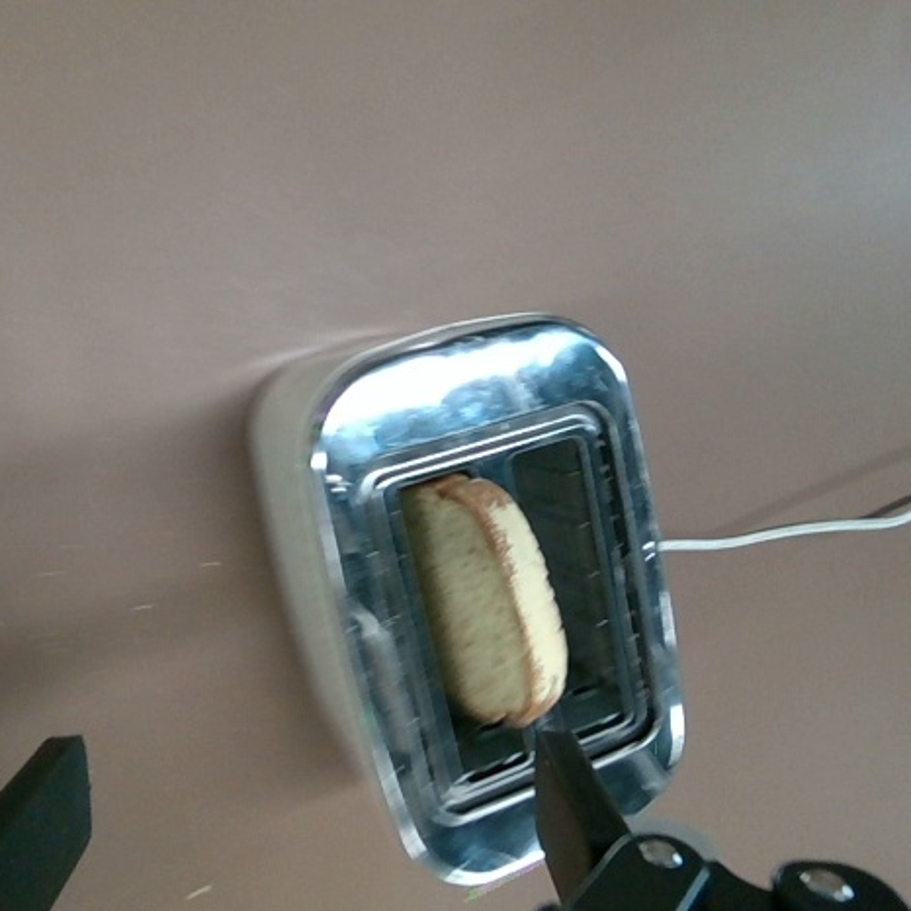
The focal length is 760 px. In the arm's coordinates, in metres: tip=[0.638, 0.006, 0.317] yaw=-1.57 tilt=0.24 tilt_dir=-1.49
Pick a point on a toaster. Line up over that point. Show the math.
Toaster: pixel (407, 704)
Going straight down, the gripper lands at: (219, 523)
Error right in the image ≈ 0.064 m
Error up in the image ≈ -0.052 m
Image right, in the arm's axes = (cos(yaw), sin(yaw)) = (cos(-1.57), sin(-1.57)) = (0.001, -1.000)
Image up, in the arm's axes = (-sin(yaw), cos(yaw)) = (1.000, 0.001)
Move = error right × image right + error up × image up = 0.064 × (0.001, -1.000) + (-0.052) × (1.000, 0.001) = (-0.052, -0.064) m
Target = tip + move = (0.638, 0.006) + (-0.052, -0.064) = (0.586, -0.058) m
Distance to move = √((-0.052)² + (-0.064)²) = 0.082 m
Already lined up (within 0.02 m)? 0.082 ≥ 0.02, so no
